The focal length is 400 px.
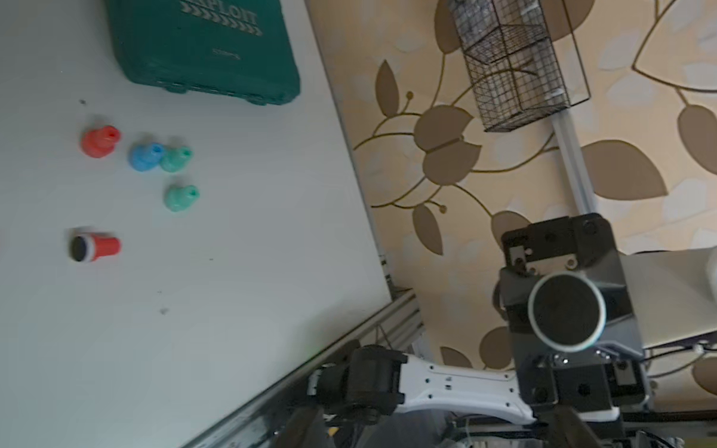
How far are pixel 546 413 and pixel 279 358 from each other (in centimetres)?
44.5

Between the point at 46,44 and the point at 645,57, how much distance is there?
0.765 m

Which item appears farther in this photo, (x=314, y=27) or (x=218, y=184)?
(x=314, y=27)

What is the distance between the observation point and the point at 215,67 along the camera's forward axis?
1.827ft

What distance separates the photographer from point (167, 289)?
1.673 ft

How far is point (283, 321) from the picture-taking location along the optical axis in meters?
0.614

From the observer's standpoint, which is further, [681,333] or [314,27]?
[314,27]

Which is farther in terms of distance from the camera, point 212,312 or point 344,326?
point 344,326

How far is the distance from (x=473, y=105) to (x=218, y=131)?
0.439m

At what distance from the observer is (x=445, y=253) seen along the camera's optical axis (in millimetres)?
820

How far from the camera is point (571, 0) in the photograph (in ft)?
1.924

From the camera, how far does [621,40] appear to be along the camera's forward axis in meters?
0.554

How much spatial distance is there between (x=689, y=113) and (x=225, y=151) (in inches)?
27.15

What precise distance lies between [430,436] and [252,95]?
0.666 metres

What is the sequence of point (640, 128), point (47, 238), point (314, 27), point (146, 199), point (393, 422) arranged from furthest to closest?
point (314, 27) > point (393, 422) > point (640, 128) > point (146, 199) > point (47, 238)

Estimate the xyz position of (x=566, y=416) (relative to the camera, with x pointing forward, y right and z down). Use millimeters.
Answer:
(83, 46, 40)

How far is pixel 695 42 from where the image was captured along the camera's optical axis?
1.633ft

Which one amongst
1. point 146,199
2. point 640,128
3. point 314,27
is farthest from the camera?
point 314,27

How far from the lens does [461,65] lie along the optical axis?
73.1cm

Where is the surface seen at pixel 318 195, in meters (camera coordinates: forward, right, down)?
(0.724, -0.062, -0.048)

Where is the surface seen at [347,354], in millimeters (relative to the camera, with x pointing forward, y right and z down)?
(677, -11, 197)

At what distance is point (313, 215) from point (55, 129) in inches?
13.33

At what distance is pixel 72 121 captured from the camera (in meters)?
0.479
